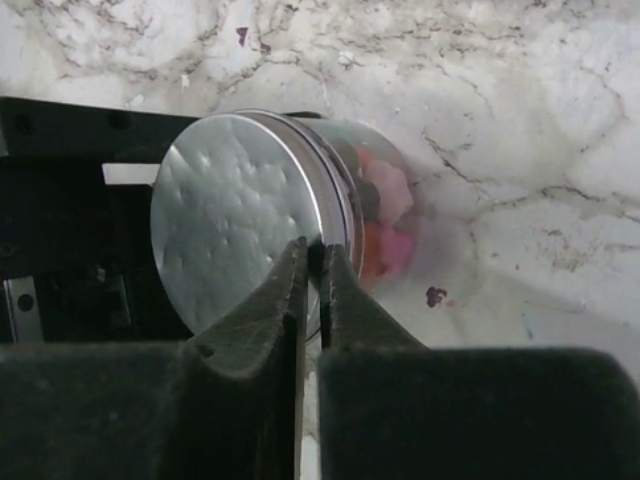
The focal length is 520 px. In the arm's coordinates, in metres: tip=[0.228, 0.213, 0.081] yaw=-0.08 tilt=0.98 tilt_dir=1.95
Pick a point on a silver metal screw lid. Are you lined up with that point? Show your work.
Silver metal screw lid: pixel (245, 187)
Where the gripper would land if it went straight down: (379, 244)
Offset right in the image ≈ -0.029 m
Offset up in the image ≈ 0.021 m
Image right, in the arm's axes = (cos(yaw), sin(yaw)) = (cos(-0.08), sin(-0.08)) = (0.997, -0.080)
Image up, in the arm's axes = (-sin(yaw), cos(yaw)) = (0.080, 0.997)
Move = offset right · image right + offset up · image up = -0.029 · (0.997, -0.080) + 0.021 · (0.080, 0.997) = (-0.027, 0.023) m
Target = tip + move = (0.228, 0.213) + (-0.027, 0.023) = (0.201, 0.236) m
Distance to move = √((-0.027)² + 0.023²) = 0.035 m
Lined up (within 0.02 m)? 0.035 ≥ 0.02, so no
